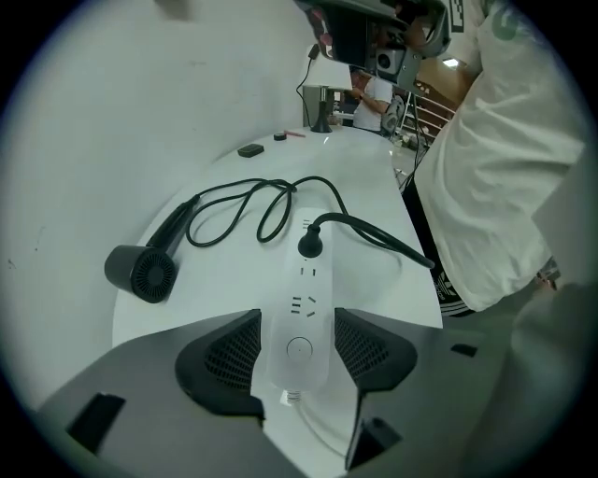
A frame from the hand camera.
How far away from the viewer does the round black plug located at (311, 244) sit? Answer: around 149 mm
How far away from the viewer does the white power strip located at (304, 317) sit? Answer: around 124 mm
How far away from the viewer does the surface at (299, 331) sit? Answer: around 117 mm
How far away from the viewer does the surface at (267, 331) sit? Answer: around 136 mm
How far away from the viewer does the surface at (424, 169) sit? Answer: around 237 mm
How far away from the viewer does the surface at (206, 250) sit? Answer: around 194 mm
